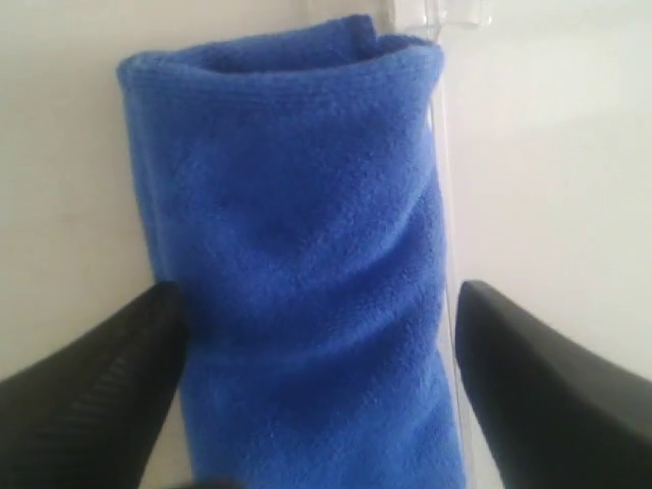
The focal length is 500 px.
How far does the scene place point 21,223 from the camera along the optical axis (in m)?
0.144

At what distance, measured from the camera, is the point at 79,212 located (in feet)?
0.484

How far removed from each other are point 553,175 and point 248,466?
0.147 metres

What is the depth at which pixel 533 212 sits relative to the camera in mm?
191

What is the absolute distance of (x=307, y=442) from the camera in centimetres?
12.6

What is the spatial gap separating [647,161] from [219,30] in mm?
173

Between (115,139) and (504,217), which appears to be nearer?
(115,139)

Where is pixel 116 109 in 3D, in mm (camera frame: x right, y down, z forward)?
(-60, -33, 146)

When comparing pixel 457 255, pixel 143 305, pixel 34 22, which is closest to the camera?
pixel 143 305

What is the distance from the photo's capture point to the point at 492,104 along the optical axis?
0.592ft

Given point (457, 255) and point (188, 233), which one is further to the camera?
point (457, 255)

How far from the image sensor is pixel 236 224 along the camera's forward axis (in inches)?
4.48

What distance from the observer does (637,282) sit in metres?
0.211

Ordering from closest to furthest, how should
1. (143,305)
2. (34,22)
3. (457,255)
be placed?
(143,305)
(34,22)
(457,255)

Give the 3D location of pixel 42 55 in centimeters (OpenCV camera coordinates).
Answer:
(-7.8, -4.6, 14.0)

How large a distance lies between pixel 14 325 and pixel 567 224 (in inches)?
7.61

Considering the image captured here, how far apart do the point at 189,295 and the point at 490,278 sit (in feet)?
0.387

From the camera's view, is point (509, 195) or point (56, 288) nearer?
point (56, 288)

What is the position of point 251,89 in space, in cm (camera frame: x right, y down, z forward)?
(-1.5, -2.7, 10.3)

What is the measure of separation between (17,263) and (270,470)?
91 mm

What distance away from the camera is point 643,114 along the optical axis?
20.0 centimetres

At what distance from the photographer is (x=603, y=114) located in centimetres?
19.5
